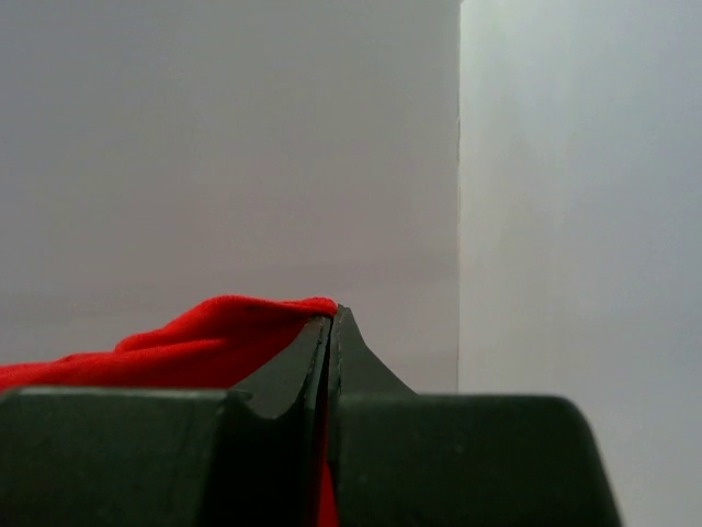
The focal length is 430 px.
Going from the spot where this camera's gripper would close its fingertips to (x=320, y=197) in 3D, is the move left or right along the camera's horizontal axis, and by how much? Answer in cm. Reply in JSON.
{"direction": "left", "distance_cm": 4.1}

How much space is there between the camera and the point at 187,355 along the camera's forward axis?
12.8cm

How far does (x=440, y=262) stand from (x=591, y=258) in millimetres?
307

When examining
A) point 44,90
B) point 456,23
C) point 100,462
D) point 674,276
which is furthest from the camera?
point 456,23

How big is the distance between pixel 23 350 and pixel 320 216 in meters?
0.483

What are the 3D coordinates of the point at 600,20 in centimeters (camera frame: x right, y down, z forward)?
(23.5, -23.6, 40.1)

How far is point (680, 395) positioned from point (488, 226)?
336 millimetres

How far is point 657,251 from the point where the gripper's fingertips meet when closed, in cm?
34.6

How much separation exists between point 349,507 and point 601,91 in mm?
485

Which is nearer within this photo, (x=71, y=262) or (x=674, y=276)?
(x=674, y=276)

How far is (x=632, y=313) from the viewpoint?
15.61 inches

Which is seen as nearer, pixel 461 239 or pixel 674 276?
pixel 674 276

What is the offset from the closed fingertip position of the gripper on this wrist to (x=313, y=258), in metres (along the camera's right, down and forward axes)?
(-0.054, -0.035, 0.533)

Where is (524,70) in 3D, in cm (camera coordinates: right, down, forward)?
(21.1, -24.2, 51.7)

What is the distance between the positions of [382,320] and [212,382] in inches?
24.00

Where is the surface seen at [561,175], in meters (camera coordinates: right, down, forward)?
(0.232, -0.105, 0.473)

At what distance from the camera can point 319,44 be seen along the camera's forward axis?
0.621m

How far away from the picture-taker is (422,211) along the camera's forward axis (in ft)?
2.314

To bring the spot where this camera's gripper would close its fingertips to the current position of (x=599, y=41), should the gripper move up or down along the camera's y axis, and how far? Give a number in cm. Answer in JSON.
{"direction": "up", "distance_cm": 23.4}

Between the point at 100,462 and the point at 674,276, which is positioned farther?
the point at 674,276

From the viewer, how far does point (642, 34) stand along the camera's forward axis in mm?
361

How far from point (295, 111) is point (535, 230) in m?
0.376

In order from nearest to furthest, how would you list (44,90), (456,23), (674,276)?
(674,276)
(44,90)
(456,23)

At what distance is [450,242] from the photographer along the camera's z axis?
28.58 inches

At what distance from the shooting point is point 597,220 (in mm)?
427

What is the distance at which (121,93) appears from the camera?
1.904ft

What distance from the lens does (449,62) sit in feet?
2.185
